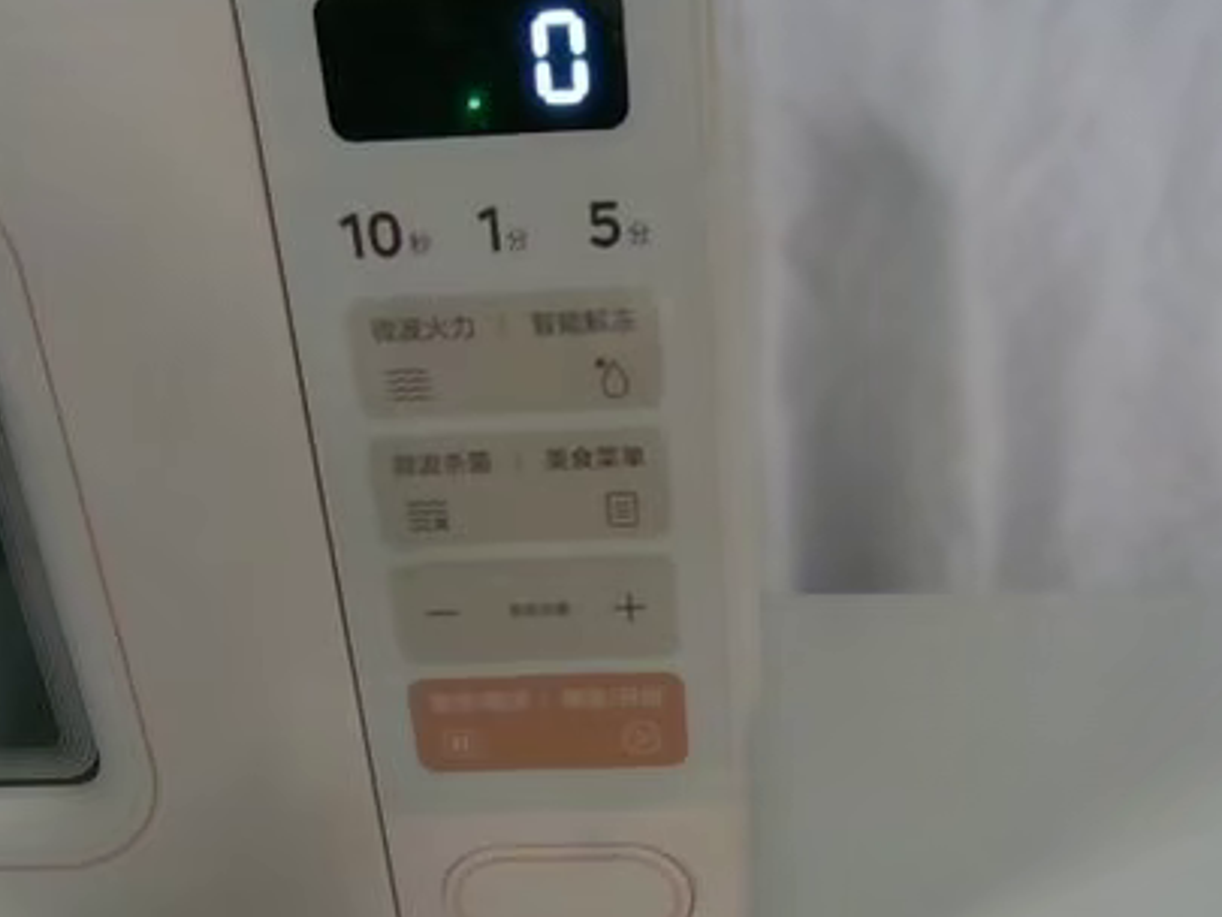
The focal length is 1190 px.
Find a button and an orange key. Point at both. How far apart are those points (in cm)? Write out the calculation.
Button: at (565, 894), depth ≈ 27.3 cm
Orange key: at (547, 725), depth ≈ 25.4 cm
Gap across the image ≈ 4.1 cm
Depth gap = 27.3 - 25.4 = 1.9 cm
Total distance = √(gap across the image² + depth gap²) = √(4.1² + 1.9²) = 4.5 cm
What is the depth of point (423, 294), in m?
0.218
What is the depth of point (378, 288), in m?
0.218
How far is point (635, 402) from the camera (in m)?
0.225
